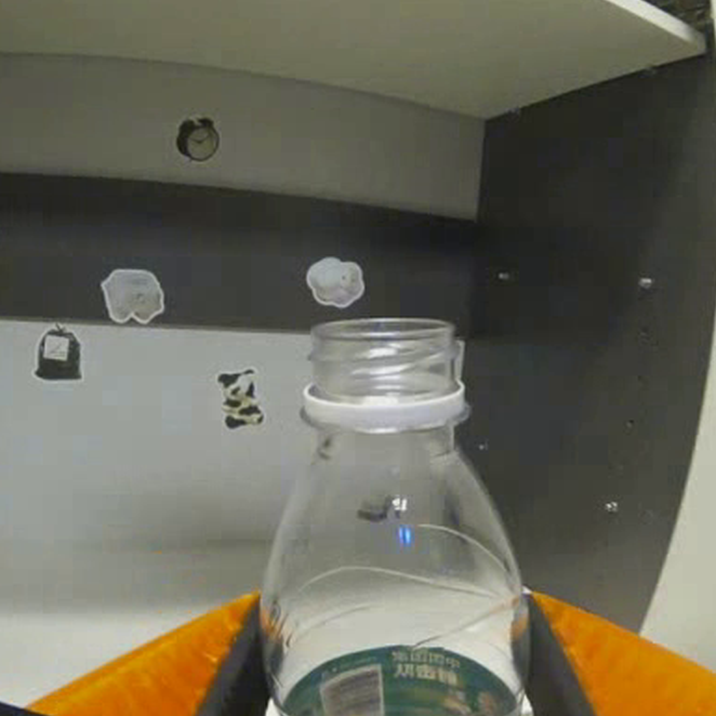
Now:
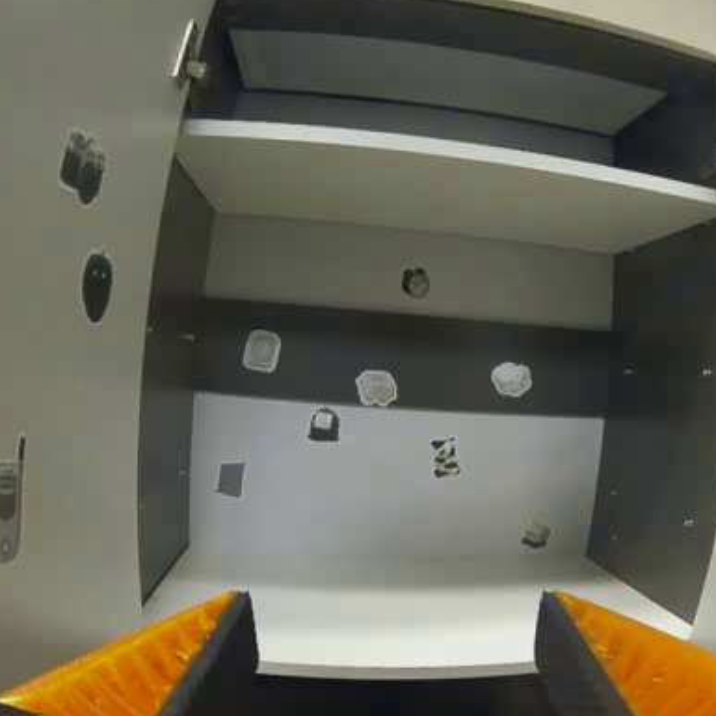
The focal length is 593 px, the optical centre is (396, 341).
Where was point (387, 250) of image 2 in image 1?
[159, 95]
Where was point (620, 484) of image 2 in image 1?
[493, 438]
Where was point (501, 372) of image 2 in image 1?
[320, 273]
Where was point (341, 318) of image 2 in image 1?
[83, 193]
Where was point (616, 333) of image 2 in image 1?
[484, 224]
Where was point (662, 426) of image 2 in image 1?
[561, 358]
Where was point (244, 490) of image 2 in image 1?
out of view
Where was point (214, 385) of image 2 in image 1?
out of view
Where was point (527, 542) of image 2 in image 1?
[362, 515]
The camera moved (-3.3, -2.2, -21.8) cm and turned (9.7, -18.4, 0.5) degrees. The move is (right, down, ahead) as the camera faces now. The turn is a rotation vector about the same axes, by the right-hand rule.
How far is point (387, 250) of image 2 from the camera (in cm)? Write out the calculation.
In image 1: (159, 95)
Lens distortion: too large to triangulate
Estimated depth ≈ 67.4 cm
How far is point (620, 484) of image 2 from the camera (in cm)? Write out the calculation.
In image 1: (493, 438)
Lens distortion: too large to triangulate
Estimated depth ≈ 62.3 cm
